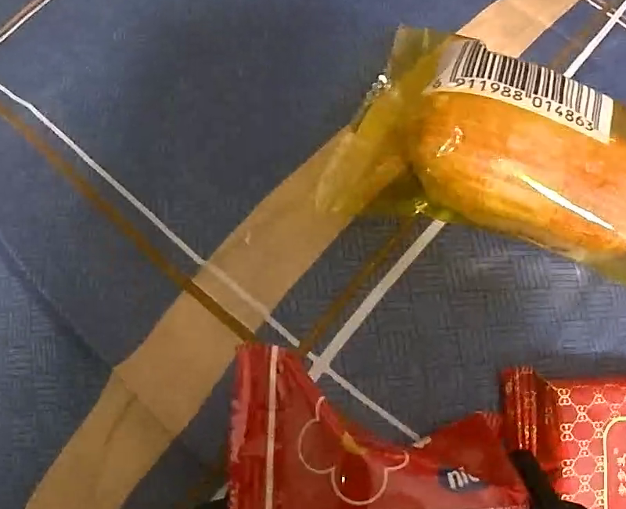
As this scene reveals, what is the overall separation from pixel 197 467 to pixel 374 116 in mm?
107

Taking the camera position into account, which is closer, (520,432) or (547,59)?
(520,432)

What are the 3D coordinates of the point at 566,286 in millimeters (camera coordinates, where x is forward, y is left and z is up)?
(134, -78, -8)

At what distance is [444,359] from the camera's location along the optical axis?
12.7 centimetres

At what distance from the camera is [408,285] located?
0.444 feet

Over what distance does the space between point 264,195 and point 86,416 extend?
0.085 m

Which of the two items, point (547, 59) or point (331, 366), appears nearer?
point (331, 366)

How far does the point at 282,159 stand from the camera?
0.153m

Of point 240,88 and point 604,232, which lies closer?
point 604,232

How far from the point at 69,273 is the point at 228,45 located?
0.103 metres

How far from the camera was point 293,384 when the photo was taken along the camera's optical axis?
84 mm

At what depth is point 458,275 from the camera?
0.447 ft

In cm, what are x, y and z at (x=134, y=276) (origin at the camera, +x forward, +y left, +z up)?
(13.9, 5.4, -0.5)

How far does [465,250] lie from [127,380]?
106mm

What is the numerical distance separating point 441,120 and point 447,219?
0.034m

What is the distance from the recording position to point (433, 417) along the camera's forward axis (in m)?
0.120

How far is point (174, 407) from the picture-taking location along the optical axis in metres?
0.123

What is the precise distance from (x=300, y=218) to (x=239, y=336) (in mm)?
39

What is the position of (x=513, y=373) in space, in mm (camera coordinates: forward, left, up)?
(123, -56, -32)

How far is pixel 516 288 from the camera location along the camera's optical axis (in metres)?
0.134

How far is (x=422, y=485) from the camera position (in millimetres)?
77
